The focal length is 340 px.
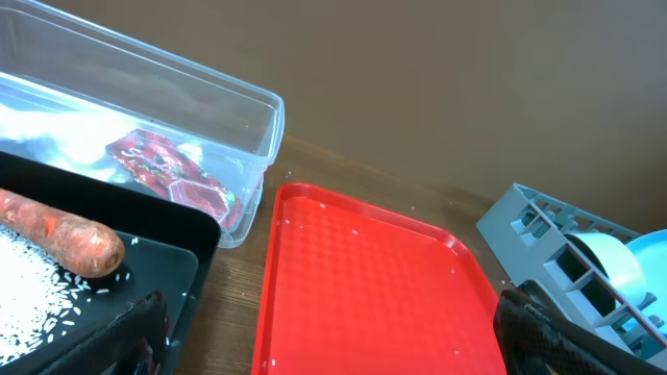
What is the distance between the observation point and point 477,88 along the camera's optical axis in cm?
58.3

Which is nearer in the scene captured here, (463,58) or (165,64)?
(165,64)

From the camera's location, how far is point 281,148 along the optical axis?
55.5 centimetres

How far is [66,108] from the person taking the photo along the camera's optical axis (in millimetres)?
264

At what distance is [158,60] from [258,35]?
178 millimetres

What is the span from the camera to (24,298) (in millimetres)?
217

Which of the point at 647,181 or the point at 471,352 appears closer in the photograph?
the point at 471,352

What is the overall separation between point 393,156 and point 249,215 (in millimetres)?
352

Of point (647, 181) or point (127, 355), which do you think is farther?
point (647, 181)

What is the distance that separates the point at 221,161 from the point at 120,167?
0.107m

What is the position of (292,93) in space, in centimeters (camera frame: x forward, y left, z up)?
(57.1, 7.1, 16.1)

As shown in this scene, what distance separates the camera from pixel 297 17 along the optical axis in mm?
510

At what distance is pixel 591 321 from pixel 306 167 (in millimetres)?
422

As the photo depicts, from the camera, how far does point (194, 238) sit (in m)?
0.300

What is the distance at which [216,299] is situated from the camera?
0.279m

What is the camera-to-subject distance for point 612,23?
1.757 ft

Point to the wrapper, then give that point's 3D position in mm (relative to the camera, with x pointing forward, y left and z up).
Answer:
[166, 171], at (321, 160, 16)

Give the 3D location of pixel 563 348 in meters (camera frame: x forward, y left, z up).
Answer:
(0.068, -0.047, -0.033)
